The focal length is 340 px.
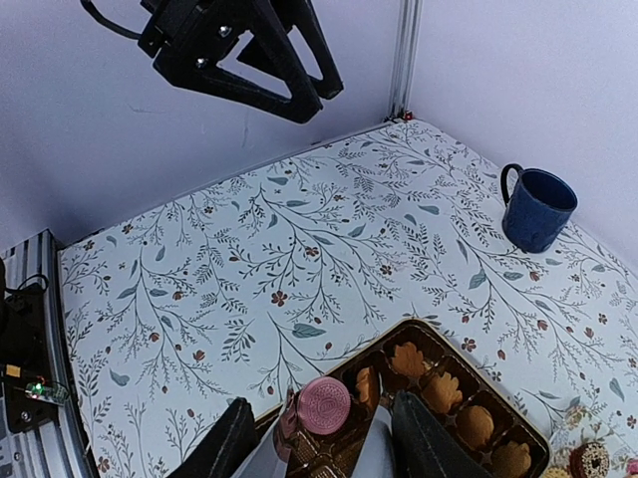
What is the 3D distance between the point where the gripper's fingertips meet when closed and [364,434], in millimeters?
162

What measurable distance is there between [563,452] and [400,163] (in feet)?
1.545

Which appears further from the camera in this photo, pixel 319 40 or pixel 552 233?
pixel 552 233

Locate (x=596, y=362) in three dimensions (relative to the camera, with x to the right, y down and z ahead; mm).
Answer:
(322, 147, 286)

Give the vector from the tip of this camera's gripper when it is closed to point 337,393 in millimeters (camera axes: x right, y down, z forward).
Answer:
(12, 65, 142)

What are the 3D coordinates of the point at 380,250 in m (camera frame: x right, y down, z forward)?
(0.073, 0.017, 0.409)

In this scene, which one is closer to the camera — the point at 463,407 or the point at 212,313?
the point at 463,407

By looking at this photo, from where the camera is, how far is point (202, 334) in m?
0.324

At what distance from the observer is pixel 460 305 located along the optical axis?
0.353 m

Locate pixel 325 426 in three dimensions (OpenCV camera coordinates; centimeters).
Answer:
(0.4, 13.9, 22.2)

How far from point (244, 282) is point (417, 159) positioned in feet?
1.172

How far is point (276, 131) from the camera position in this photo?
1.934ft

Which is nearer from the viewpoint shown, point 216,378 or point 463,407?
point 463,407

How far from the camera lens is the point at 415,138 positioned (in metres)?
0.605

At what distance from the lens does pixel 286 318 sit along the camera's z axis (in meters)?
0.342

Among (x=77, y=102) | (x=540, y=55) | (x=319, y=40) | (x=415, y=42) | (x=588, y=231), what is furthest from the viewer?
(x=415, y=42)

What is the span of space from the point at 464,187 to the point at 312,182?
23.9cm

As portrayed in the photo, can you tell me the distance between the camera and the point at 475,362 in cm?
30.3

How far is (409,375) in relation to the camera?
253 mm

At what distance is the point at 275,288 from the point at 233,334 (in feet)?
0.230

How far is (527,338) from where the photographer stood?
0.318m

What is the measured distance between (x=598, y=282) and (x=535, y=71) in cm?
33.8

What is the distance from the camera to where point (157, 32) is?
14.1 centimetres

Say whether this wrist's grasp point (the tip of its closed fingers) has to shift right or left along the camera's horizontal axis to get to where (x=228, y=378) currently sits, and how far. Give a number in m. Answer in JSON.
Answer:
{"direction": "left", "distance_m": 0.087}

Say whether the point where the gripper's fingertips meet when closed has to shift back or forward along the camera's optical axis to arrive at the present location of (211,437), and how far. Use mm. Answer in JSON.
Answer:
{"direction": "back", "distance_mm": 25}

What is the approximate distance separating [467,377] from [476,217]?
27.4 centimetres

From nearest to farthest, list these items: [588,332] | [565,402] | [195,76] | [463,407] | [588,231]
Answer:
[195,76] → [463,407] → [565,402] → [588,332] → [588,231]
